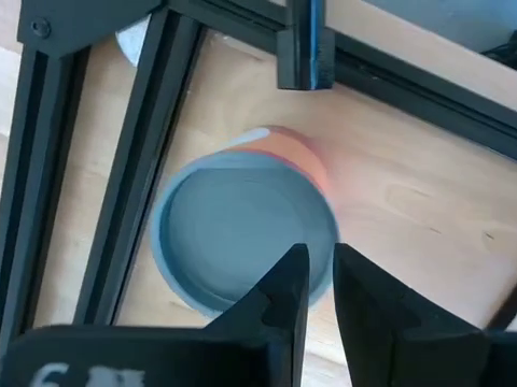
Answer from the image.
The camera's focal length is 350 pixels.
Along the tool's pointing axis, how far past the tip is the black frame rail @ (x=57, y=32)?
2.9 inches more.
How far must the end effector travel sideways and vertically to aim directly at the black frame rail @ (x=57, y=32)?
Just 4.5 inches left and 2.8 inches up.
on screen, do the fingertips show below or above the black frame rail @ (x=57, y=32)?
The fingertips appear below the black frame rail @ (x=57, y=32) in the picture.
